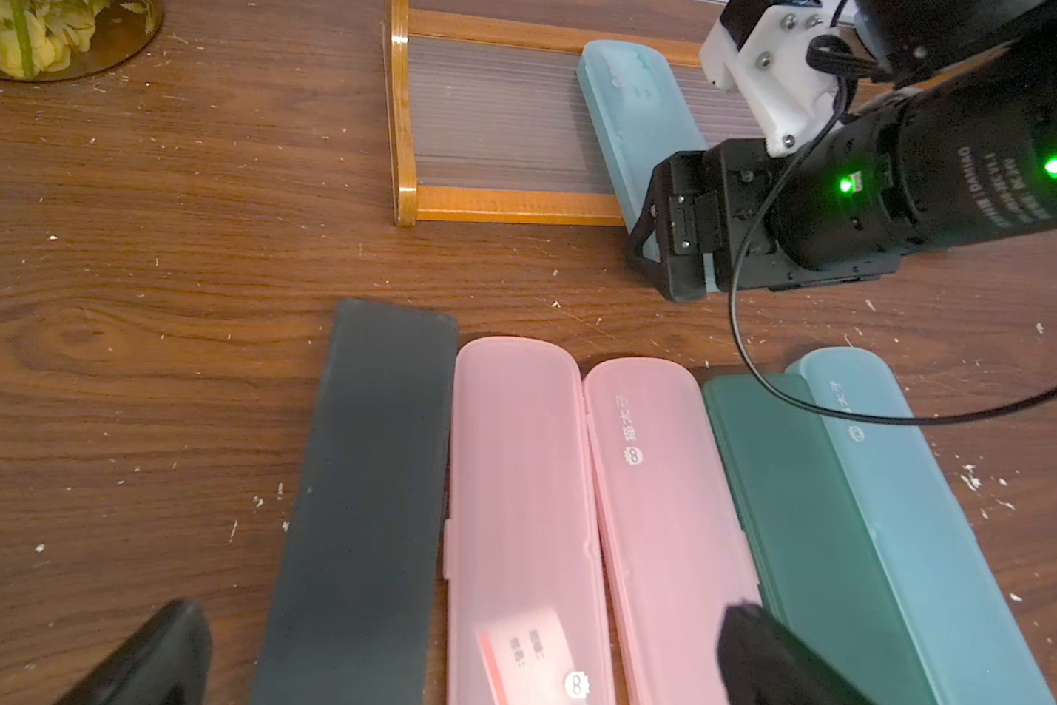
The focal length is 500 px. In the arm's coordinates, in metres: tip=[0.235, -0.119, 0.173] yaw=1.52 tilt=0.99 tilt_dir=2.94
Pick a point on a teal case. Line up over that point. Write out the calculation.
Teal case: pixel (984, 676)
Going straight down, the gripper lands at: (408, 617)
Error right in the image ≈ 0.305 m
Error up in the image ≈ -0.025 m
Image right, in the arm's axes = (cos(yaw), sin(yaw)) = (cos(1.52), sin(1.52)) = (0.051, 0.999)
Image up, in the arm's axes = (-sin(yaw), cos(yaw)) = (-0.999, 0.051)
Move = error right × image right + error up × image up = 0.305 × (0.051, 0.999) + (-0.025) × (-0.999, 0.051) = (0.041, 0.303) m
Target = tip + move = (0.235, -0.119) + (0.041, 0.303) = (0.276, 0.184) m
Distance to move = √(0.041² + 0.303²) = 0.306 m
Already lined up (within 0.02 m)? 0.306 ≥ 0.02, so no
